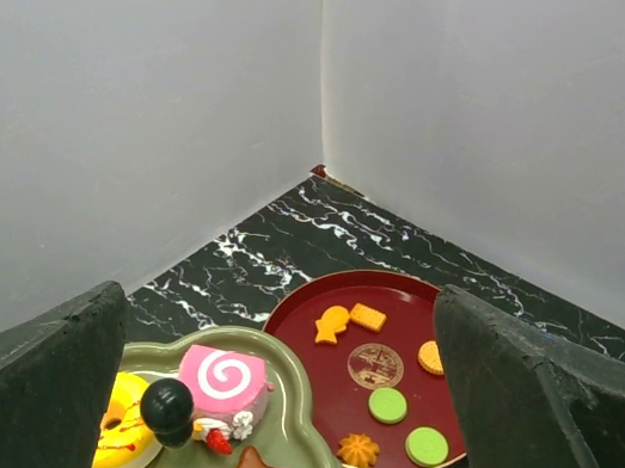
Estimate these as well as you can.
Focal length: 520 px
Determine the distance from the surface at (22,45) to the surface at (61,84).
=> Approx. 5.8cm.
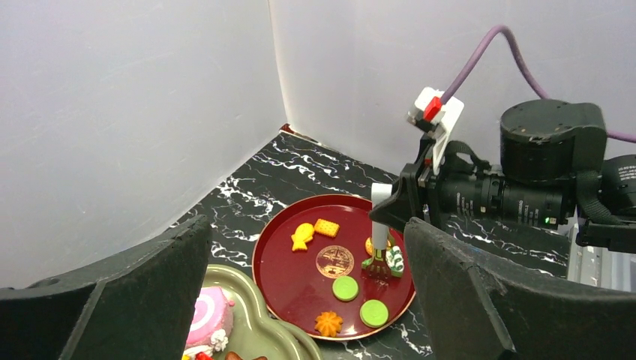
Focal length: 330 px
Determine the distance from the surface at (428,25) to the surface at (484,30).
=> Approx. 9.1cm.
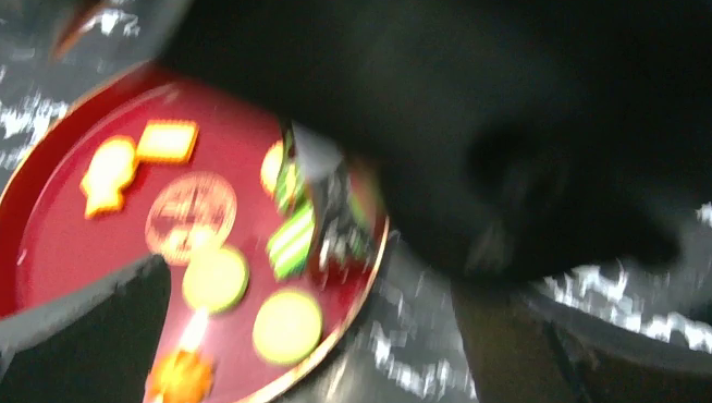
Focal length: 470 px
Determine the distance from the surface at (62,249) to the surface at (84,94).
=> Approx. 16.4cm.
